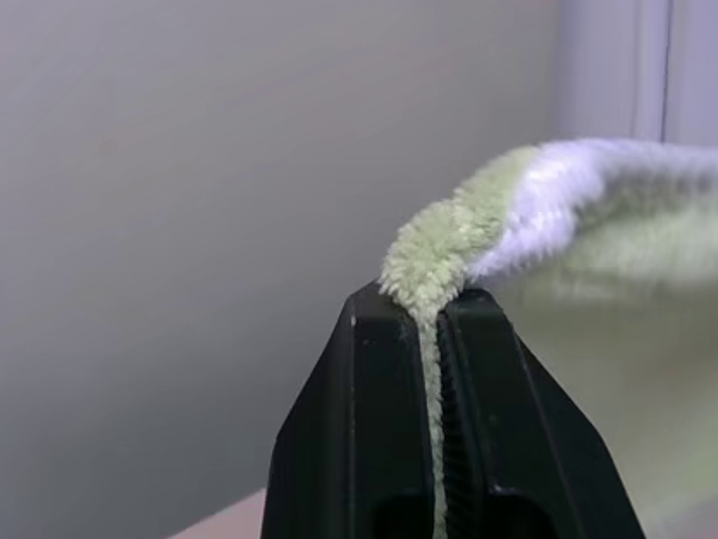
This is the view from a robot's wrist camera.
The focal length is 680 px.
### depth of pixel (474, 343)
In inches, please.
3 in

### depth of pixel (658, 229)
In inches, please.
4 in

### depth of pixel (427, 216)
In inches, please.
4 in

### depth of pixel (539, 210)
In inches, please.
4 in

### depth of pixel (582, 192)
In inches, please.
4 in

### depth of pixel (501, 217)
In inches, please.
4 in

